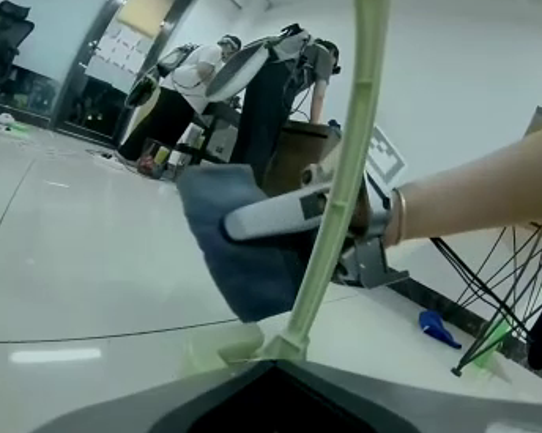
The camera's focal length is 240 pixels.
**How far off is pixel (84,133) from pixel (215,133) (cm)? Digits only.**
187.8

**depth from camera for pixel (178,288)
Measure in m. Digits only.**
0.372

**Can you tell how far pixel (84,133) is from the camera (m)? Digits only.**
2.520

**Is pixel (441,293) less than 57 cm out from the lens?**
no

